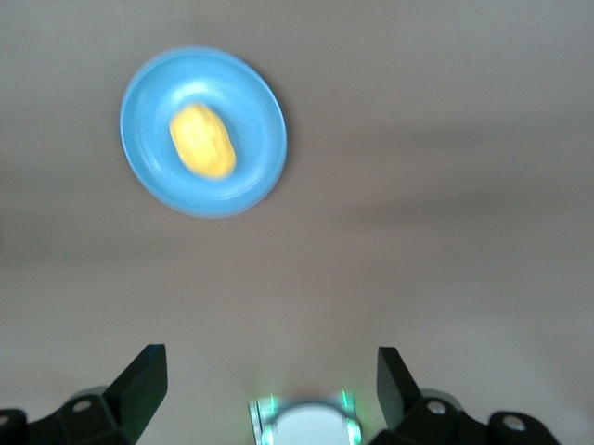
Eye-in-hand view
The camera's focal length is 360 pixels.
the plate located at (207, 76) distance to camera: 0.419 m
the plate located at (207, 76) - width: 0.200 m
